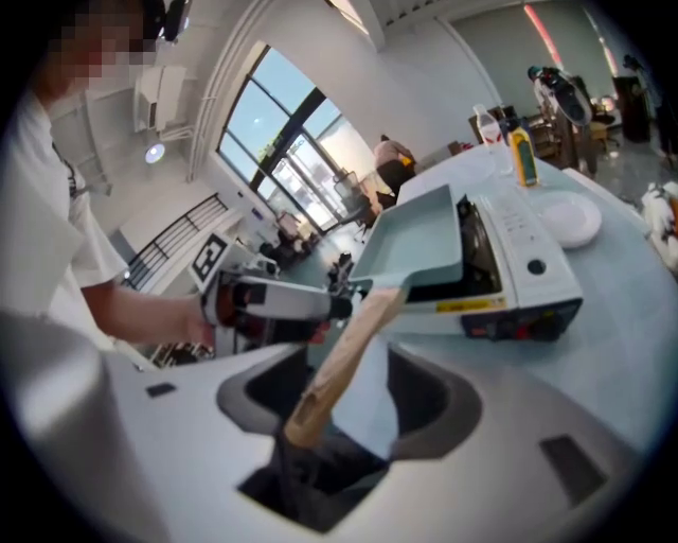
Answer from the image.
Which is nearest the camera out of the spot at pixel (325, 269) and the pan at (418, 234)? pan at (418, 234)
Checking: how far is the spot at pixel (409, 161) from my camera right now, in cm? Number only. 197.7
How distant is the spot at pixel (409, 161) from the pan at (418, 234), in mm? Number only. 2383
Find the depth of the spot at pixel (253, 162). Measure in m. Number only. 3.736
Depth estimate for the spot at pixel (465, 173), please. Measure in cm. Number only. 50.7
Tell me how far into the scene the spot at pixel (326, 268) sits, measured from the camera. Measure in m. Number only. 2.945
